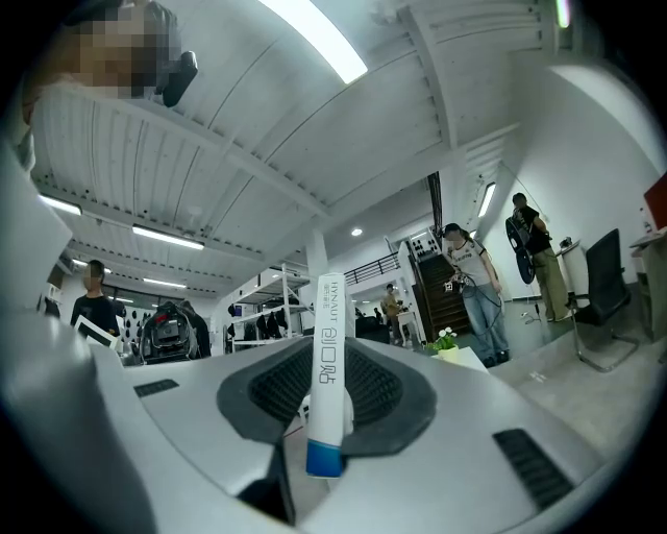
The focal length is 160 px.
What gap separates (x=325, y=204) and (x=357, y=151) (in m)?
0.996

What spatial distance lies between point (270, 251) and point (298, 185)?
1.821 m

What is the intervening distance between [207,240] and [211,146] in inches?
81.15

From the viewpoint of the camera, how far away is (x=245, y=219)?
2.426 meters

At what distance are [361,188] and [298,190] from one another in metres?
0.933

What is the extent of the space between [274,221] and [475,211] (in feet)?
15.786

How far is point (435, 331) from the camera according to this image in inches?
118.30

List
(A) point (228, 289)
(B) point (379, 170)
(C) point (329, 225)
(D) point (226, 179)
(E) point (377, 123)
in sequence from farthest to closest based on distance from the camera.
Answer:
(A) point (228, 289)
(C) point (329, 225)
(B) point (379, 170)
(D) point (226, 179)
(E) point (377, 123)

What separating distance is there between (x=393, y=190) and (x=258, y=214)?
6.929 feet

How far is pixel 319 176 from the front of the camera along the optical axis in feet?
6.489

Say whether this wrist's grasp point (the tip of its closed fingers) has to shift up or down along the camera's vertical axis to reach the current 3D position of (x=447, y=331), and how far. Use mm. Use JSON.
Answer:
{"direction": "down", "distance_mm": 310}

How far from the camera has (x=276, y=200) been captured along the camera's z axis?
222.2 cm

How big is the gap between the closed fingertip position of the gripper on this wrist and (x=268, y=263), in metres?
3.654

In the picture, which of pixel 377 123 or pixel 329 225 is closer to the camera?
pixel 377 123

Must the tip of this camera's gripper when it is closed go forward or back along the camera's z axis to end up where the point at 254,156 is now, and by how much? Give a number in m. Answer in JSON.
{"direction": "forward", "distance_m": 1.398}

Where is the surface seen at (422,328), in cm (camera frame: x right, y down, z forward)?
(192.2, 136.0, 295.1)

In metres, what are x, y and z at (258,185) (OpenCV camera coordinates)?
(-0.991, -1.070, 1.897)

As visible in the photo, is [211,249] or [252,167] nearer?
[252,167]

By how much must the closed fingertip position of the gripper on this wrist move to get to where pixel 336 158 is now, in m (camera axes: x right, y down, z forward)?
(0.057, -1.373, 1.642)

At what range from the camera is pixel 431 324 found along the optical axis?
296.3 centimetres

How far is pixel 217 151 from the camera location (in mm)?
1191

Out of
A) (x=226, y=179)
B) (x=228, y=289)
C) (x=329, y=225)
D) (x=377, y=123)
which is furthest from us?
(x=228, y=289)

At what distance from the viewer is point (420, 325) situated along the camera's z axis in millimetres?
2987

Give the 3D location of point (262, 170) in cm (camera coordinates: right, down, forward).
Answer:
(-79.6, -106.5, 155.7)

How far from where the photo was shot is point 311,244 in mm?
2605

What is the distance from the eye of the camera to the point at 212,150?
1.161 meters
